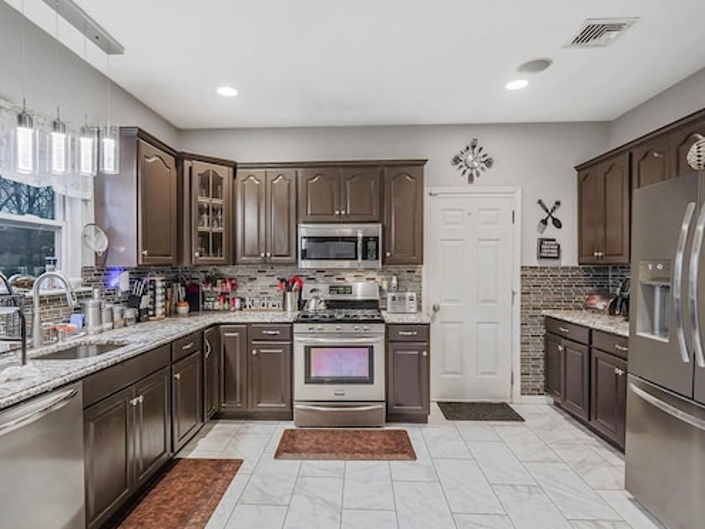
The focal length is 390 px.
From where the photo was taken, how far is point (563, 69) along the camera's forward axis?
279 cm

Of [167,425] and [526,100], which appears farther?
[526,100]

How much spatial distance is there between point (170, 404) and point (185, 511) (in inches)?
26.5

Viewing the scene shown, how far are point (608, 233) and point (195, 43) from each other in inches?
140

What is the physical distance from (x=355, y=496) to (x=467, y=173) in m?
3.03

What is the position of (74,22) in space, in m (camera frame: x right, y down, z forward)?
(-1.61, -1.40, 2.17)

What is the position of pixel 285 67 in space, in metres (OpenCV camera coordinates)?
(-0.48, -1.40, 2.72)

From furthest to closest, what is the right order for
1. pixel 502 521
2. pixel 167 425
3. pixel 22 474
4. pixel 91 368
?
pixel 167 425 > pixel 502 521 > pixel 91 368 > pixel 22 474

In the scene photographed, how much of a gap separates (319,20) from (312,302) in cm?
241

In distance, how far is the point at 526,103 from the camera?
11.2ft

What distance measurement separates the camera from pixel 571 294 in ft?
12.9

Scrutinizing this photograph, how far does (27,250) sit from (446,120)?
11.7 ft

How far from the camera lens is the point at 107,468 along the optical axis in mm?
1929

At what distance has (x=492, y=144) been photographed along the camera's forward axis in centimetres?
392

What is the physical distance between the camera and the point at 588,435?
321cm

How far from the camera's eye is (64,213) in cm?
272

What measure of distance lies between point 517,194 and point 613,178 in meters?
0.80

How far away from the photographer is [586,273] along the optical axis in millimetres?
3919

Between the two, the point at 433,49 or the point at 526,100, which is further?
the point at 526,100

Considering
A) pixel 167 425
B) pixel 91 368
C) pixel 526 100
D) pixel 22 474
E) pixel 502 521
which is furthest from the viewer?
pixel 526 100

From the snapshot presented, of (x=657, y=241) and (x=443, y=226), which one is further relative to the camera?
(x=443, y=226)

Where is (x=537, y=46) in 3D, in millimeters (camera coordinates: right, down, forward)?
(1182, -1399, 2483)

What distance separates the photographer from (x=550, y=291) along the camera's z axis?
3.93 meters
